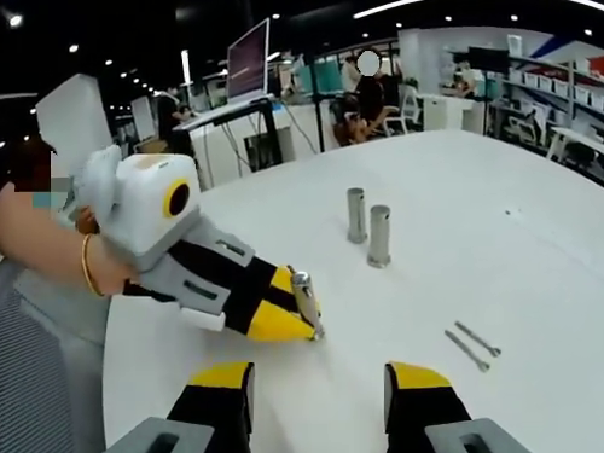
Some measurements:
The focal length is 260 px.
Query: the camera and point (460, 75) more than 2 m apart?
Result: Yes.
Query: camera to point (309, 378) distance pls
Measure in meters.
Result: Roughly 0.17 m.
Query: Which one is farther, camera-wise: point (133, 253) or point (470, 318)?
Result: Point (470, 318).
